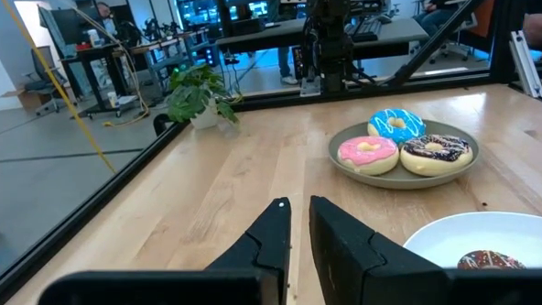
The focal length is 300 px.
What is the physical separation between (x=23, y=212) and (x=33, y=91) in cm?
338.0

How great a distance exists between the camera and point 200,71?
0.709 m

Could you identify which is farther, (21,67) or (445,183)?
(21,67)

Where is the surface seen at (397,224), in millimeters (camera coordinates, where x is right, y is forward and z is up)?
(140, 327, -80)

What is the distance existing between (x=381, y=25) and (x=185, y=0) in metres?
3.747

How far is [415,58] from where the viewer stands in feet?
2.186

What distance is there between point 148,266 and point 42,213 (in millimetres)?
2427

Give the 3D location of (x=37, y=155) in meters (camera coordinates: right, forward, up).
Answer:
(-2.680, 3.354, -0.032)

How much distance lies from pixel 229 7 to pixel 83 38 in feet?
11.659

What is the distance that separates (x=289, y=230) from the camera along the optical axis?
0.082m

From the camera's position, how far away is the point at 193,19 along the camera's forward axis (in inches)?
170.97

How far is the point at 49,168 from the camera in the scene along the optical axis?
2944 millimetres

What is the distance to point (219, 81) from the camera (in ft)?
2.329

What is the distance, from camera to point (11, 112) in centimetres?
489.6

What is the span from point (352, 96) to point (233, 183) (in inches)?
16.56

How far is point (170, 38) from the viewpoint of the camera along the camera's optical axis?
13.965 feet

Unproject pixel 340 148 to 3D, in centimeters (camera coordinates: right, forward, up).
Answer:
(10.3, 44.5, 0.5)

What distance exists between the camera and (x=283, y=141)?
0.579 meters

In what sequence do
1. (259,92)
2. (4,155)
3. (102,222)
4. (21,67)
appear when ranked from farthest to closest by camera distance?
1. (21,67)
2. (4,155)
3. (259,92)
4. (102,222)

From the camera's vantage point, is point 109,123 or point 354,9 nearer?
point 354,9

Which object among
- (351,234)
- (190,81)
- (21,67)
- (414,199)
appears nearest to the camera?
(351,234)

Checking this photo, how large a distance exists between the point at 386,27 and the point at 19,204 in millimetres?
2902

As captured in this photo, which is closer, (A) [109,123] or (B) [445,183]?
(B) [445,183]
